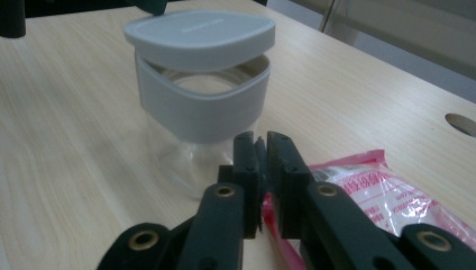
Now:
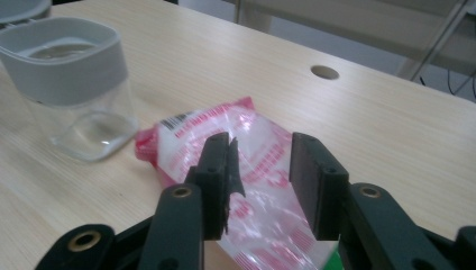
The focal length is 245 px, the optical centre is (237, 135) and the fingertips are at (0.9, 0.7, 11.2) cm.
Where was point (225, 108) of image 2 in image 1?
[376, 173]
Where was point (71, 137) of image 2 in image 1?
[174, 160]
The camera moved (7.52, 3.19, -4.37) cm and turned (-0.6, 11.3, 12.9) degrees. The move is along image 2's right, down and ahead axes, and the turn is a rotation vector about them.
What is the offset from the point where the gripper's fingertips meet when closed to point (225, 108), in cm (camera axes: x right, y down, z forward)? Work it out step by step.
Same point in image 1: (376, 173)
Lens distortion: small
With the camera's turn undone = (376, 173) rotated by (0.6, -11.3, -12.9) degrees = (322, 143)
Disparity in x = 322 - 225 = 97 px
Pixels from centre = 322 - 237 = 85 px
Depth = (focal length · move right - pixels from centre · move ahead) / disparity = (245 · 7.52 - 85 · (-4.37)) / 97 = (1842.4 - (-371.45)) / 97 = 2213.85 / 97 = 22.8 cm
Right of the camera = (x - centre x) · depth / focal length = (225 - 237) · 22.8 / 245 = -1.1 cm
Down from the camera = (y - centre y) · depth / focal length = (108 - 135) · 22.8 / 245 = -2.5 cm
From the fingertips = (right, down, depth) - fingertips = (-1.1, -2.5, 22.8) - (0.9, 0.7, 11.2) = (-2.0, -3.2, 11.6) cm
If I closed now, would that point be between the fingertips? no
